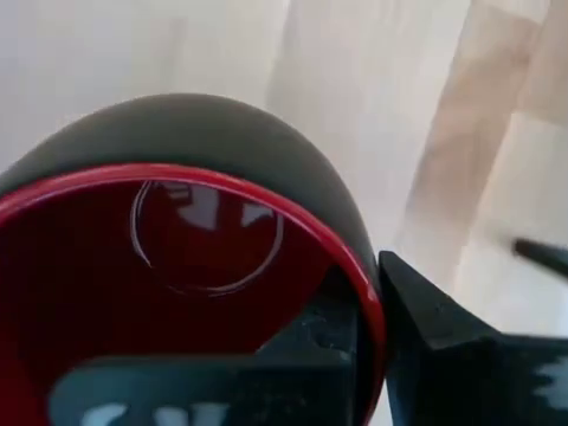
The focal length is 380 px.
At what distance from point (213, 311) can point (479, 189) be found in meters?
0.174

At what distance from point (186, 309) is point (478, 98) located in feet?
0.624

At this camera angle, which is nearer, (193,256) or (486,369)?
(486,369)

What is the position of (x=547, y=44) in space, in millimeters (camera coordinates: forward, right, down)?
(206, 152, -97)

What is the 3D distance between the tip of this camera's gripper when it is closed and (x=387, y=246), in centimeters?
12.5

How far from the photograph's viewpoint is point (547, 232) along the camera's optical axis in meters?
0.237

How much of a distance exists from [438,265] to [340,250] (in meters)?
0.187

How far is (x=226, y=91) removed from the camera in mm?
194

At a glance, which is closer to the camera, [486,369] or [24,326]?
[486,369]

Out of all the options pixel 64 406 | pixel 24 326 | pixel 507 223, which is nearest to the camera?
pixel 64 406

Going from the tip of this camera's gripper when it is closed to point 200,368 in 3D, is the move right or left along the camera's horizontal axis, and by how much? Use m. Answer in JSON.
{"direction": "left", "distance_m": 0.029}

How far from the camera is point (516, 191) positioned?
0.227 metres

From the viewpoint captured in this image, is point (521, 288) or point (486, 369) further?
point (521, 288)

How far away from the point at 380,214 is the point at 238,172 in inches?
6.55

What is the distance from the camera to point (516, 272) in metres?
0.242

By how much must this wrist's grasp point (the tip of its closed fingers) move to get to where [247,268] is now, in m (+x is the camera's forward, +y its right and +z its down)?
(0.037, -0.034, 0.002)

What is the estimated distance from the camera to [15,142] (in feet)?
0.624

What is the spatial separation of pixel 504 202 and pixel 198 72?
19.4cm

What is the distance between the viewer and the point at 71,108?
18.9cm

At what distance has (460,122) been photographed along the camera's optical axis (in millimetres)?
212

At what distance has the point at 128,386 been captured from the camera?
0.036 meters

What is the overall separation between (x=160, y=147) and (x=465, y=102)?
0.194 metres

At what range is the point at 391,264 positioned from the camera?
95mm

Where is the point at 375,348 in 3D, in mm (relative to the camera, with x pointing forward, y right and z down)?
(76, 19, 27)

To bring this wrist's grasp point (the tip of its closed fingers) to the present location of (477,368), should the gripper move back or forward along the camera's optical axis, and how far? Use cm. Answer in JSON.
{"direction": "back", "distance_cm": 6.6}

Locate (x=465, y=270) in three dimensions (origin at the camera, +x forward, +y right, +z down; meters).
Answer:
(0.236, 0.117, 0.037)

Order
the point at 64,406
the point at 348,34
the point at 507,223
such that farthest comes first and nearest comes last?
the point at 507,223 → the point at 348,34 → the point at 64,406
